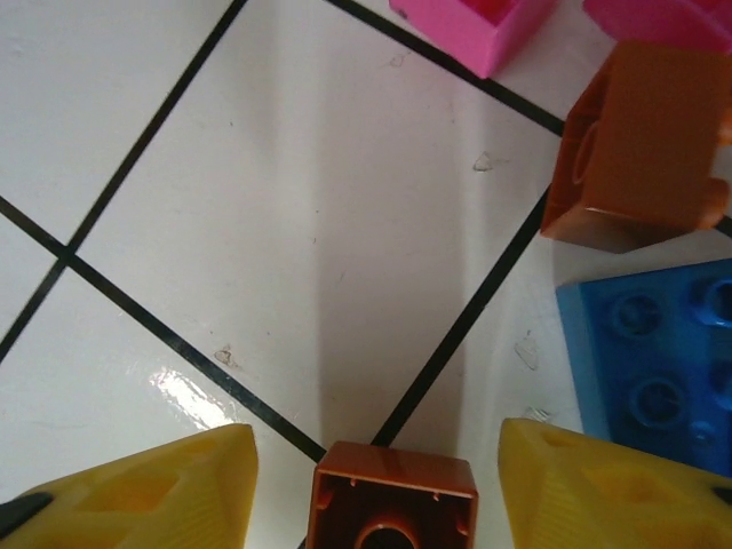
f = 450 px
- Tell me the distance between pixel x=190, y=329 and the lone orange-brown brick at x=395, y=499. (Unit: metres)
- 0.068 metres
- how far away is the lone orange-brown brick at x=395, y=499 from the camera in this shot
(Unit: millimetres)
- 84 millimetres
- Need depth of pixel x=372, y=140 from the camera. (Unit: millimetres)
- 116 millimetres
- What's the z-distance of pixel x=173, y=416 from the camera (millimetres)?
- 117 millimetres
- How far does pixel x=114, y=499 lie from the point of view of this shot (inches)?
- 2.7 inches
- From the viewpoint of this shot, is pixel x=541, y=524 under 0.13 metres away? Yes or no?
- Yes
